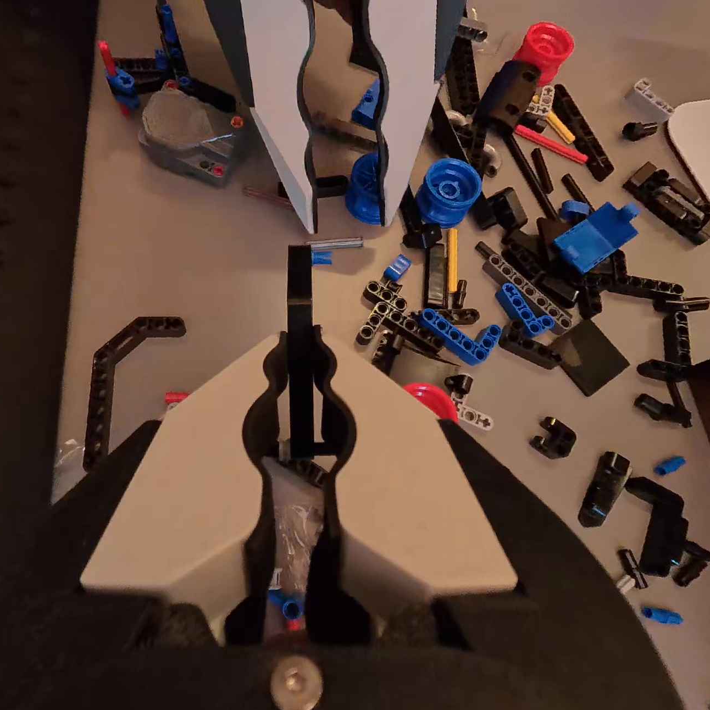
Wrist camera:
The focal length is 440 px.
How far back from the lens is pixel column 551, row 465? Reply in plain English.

I'd estimate 223 mm.

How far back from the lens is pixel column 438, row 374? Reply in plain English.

I'd estimate 224 mm.

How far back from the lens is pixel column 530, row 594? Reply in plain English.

I'd estimate 64 mm.

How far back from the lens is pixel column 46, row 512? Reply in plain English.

I'd estimate 162 mm.

